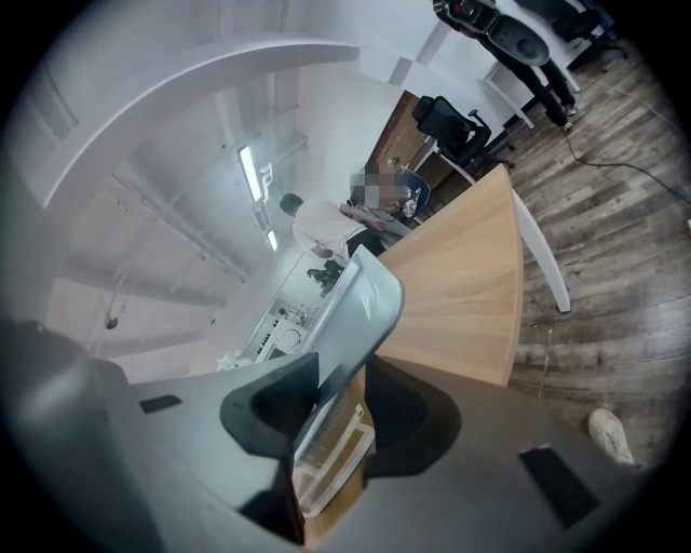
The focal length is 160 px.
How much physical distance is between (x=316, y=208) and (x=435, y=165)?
2.288 metres

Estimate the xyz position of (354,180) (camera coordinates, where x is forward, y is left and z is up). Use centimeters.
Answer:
(312.1, -23.4, 193.6)

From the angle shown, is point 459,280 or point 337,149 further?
point 337,149

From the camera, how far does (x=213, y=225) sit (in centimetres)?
268.8

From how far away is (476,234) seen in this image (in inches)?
11.08

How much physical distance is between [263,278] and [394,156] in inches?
198.65

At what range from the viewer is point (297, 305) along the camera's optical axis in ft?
17.570

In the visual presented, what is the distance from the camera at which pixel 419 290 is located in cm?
39.4

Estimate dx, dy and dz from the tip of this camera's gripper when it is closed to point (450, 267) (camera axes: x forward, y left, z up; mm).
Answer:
(214, -243, 67)

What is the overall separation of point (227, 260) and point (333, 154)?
3.427 metres

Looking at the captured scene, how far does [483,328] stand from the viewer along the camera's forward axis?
182 millimetres

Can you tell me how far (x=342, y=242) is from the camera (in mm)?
1264

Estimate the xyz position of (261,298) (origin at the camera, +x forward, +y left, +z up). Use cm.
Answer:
(510.6, 274.3, -84.0)

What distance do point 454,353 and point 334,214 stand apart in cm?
130.8

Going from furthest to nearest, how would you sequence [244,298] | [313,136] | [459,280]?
[244,298]
[313,136]
[459,280]

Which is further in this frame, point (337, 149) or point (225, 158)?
point (337, 149)

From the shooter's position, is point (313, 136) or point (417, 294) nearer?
point (417, 294)

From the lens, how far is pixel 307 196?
4096 millimetres

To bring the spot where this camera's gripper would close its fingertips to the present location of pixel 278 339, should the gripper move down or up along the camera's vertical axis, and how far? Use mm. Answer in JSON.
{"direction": "down", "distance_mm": 131}

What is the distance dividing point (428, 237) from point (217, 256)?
408.1 cm

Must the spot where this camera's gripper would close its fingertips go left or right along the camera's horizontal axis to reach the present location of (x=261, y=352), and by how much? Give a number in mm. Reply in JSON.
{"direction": "left", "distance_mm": 216}

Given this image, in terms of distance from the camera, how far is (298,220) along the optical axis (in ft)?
4.253

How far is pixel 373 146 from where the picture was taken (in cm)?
234.5

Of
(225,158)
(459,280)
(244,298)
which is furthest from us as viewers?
(244,298)

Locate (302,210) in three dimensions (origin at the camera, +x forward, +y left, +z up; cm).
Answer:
(130.1, 34.3, 53.8)

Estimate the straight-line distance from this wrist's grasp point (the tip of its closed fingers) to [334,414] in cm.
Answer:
43.7

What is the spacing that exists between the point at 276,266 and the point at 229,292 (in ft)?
6.027
